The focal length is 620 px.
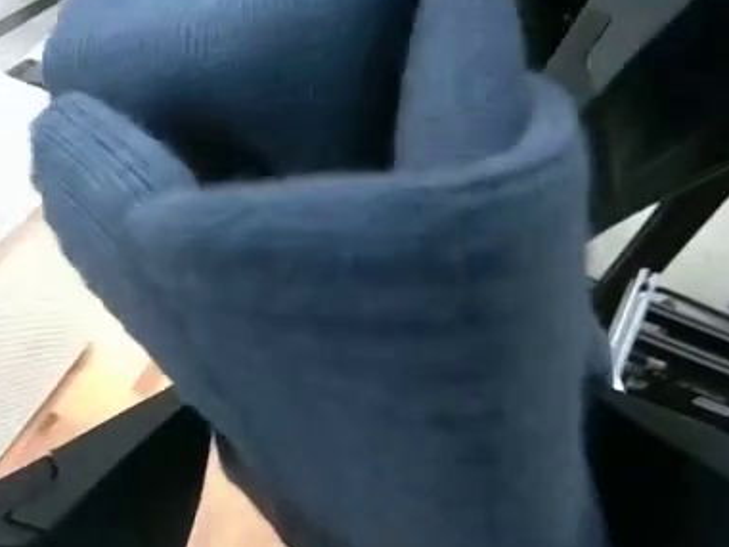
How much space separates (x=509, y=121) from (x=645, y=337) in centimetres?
71.2

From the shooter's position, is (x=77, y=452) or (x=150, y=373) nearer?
(x=77, y=452)

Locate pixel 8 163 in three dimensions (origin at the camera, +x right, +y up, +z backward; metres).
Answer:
(-0.257, 0.079, -0.437)

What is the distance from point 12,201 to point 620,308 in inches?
22.43

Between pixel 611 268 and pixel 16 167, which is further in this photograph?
pixel 611 268

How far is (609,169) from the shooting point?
10.1 cm

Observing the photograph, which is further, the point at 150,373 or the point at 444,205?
the point at 150,373

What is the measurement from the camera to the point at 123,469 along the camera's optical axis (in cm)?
7.1

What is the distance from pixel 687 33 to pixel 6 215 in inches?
19.51

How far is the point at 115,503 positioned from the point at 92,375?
19.08 inches

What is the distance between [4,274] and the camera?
32.8 centimetres

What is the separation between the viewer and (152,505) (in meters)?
0.080

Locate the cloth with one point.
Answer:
[372,291]

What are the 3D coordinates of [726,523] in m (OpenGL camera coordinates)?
(0.041, -0.029, -0.071)

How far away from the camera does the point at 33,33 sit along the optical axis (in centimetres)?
220.5

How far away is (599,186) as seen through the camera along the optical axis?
101mm

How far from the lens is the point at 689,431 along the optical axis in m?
0.084

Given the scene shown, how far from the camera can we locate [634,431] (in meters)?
0.089
